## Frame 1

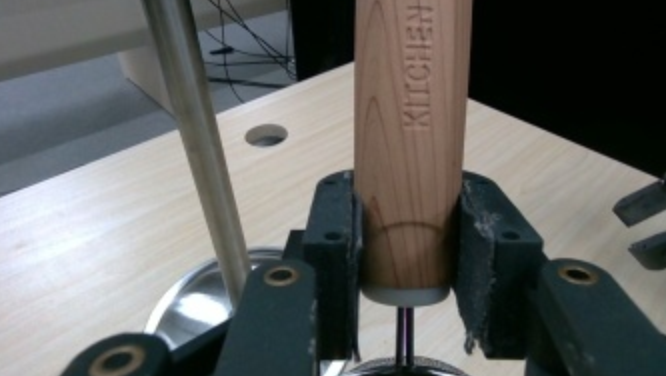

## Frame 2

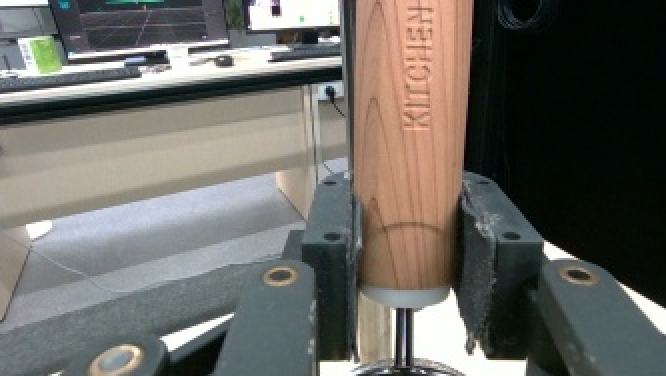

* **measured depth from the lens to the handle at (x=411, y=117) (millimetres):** 86
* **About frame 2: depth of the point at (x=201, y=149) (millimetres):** 1666
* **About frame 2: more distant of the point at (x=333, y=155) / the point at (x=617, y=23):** point at (x=333, y=155)
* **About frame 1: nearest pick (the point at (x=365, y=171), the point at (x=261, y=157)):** point at (x=365, y=171)
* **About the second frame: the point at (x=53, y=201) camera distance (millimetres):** 1557
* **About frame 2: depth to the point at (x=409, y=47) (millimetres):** 84
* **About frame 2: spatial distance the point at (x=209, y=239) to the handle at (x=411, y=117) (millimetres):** 2087
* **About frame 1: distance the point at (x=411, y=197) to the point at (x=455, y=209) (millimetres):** 11
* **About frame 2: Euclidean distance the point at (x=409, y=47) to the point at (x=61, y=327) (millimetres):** 1847
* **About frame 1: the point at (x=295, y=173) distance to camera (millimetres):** 471
